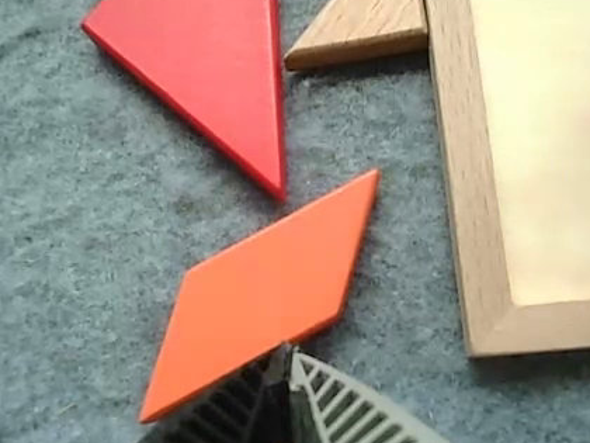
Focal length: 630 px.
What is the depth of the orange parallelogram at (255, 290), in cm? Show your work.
Actual size ≈ 2.5 cm
Endpoints: (232, 246), (284, 342)
Size in pixels = √((284 - 232)² + (342 - 246)²) = 109 px
Depth = focal length × actual size / size in pixels = 630 × 2.5 / 109 = 14.4 cm
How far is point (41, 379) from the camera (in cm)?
14.7
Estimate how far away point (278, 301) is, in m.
0.14
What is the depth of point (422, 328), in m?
0.14
